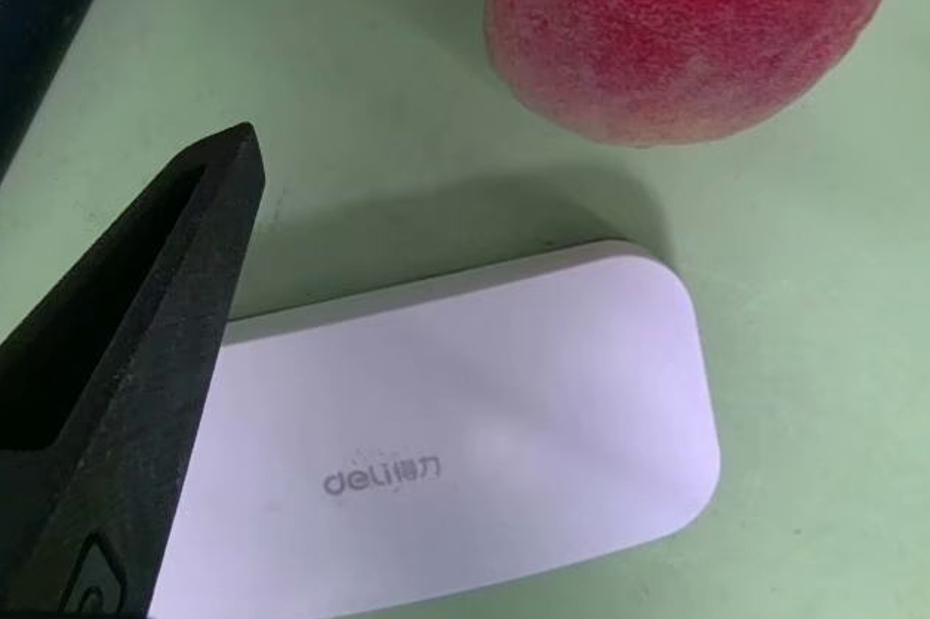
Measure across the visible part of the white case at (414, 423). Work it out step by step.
True span ≈ 6.1 cm
Opposite edges: (385, 290), (451, 592)
Apparent span = √((451 - 385)² + (592 - 290)²) = 309 px
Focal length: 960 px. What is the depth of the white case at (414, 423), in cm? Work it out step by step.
Depth = focal length · true span / apparent span = 960 · 6.1 / 309 = 19.0 cm
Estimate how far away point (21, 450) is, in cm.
7.2
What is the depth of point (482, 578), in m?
0.19
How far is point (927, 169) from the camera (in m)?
0.21
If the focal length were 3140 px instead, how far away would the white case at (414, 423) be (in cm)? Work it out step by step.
Depth = focal length · true span / apparent span = 3140 · 6.1 / 309 = 62.0 cm
